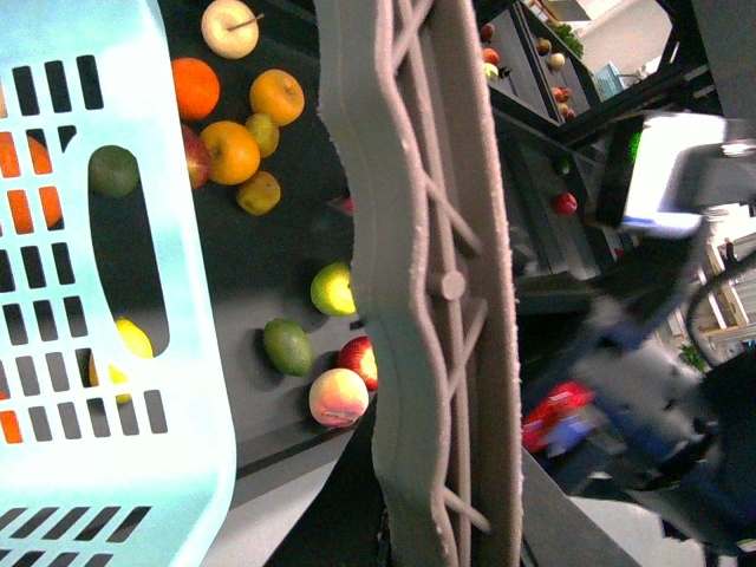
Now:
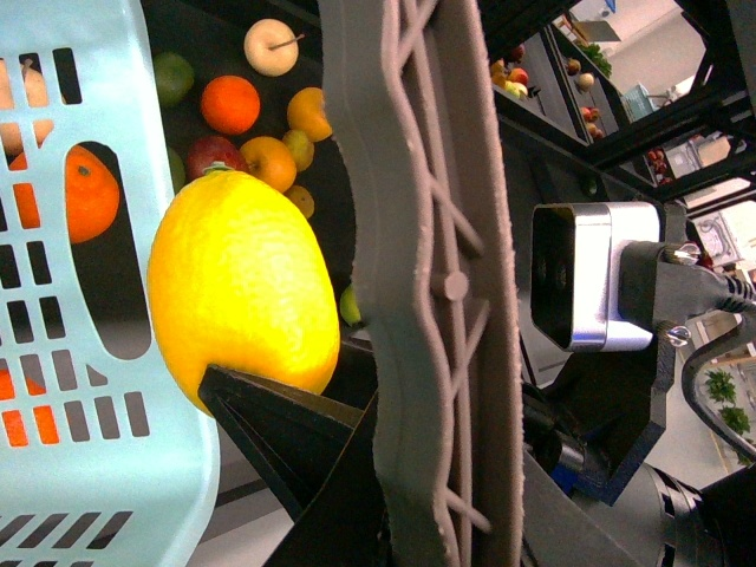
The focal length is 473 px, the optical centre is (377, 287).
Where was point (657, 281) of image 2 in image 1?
moved
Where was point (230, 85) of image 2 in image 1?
[188, 68]
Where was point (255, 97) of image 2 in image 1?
[214, 80]
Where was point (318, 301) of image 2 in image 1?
moved
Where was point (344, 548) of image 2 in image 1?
on the gripper
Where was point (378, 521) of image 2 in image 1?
on the gripper
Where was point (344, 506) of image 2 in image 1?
on the gripper
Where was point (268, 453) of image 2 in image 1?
moved
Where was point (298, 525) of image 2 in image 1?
on the gripper
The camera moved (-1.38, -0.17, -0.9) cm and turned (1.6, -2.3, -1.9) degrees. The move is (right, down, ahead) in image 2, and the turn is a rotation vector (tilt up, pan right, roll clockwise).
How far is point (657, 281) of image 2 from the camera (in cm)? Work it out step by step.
Match in image 1: it moved, so can't triangulate
Depth ~ 11.9 cm
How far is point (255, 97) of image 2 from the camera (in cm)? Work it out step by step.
Match in image 1: (214, 80)
Lens distortion: small
Without the rotation = (214, 80) rotated by (-1.6, 2.3, 1.9) degrees = (243, 93)
Disparity in x = 243 - 255 = -12 px
Pixels from centre = 243 - 377 = -134 px
Depth = (focal length * move right - pixels from centre * move ahead) / disparity = (473 * (-1.38) - (-134) * (-0.9)) / (-12) = (-652.74 - 120.6) / (-12) = -773.34 / (-12) = 64.4 cm
